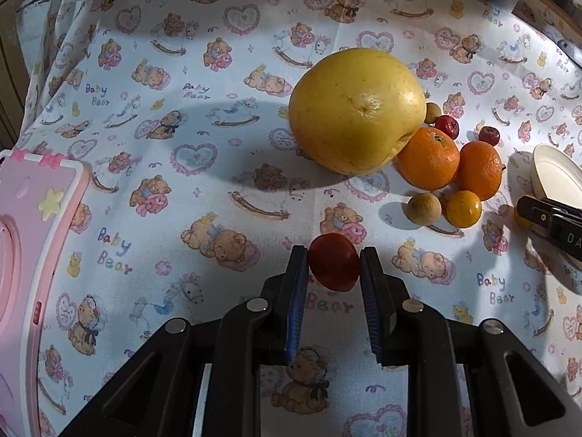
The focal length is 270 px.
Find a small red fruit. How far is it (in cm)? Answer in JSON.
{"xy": [333, 261], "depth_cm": 11.3}
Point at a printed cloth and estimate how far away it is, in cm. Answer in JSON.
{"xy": [200, 110], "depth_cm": 21.3}
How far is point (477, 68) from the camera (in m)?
0.25
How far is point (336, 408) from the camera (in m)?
0.10
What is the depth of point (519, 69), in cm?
23.7
